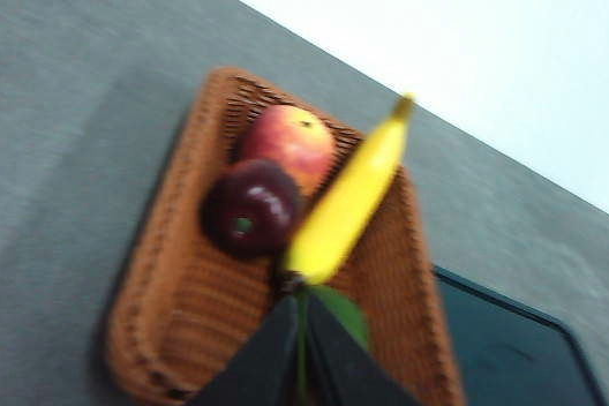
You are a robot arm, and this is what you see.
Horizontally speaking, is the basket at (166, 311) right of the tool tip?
no
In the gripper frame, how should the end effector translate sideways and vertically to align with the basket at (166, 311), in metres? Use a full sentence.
It's 0.073 meters left and 0.091 meters down in the gripper's frame.
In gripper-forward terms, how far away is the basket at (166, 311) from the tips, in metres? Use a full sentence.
The along-axis distance from the fingertips to the basket at (166, 311) works out to 0.134 meters.
